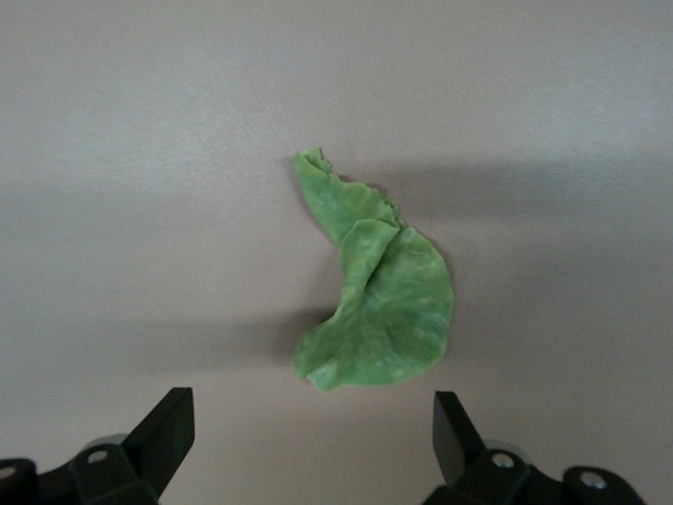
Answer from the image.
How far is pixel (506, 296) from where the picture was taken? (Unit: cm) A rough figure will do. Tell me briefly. I'd estimate 25 cm.
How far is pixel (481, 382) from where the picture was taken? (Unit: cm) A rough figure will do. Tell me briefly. I'd estimate 26 cm.
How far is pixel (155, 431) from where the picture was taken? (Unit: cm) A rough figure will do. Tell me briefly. I'd estimate 12 cm.
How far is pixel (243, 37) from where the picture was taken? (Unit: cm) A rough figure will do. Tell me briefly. I'd estimate 21 cm.
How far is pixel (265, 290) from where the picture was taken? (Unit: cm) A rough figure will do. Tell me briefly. I'd estimate 25 cm.
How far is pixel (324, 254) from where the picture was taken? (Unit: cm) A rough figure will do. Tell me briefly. I'd estimate 24 cm.
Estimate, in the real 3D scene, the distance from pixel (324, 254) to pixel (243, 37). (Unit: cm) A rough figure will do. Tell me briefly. Approximately 12 cm.
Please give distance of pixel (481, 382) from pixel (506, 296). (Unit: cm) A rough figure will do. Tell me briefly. 6 cm
